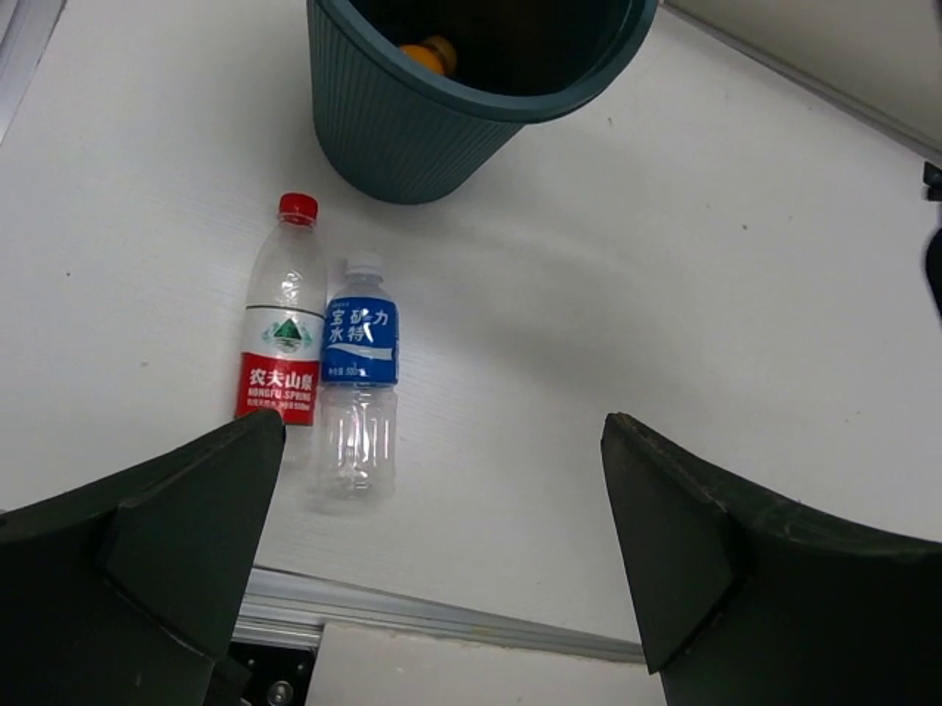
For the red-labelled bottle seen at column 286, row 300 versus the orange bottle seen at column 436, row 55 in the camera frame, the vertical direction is down.
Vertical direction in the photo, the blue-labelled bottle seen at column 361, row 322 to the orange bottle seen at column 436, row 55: up.
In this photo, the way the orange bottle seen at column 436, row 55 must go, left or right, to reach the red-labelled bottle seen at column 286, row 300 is left.
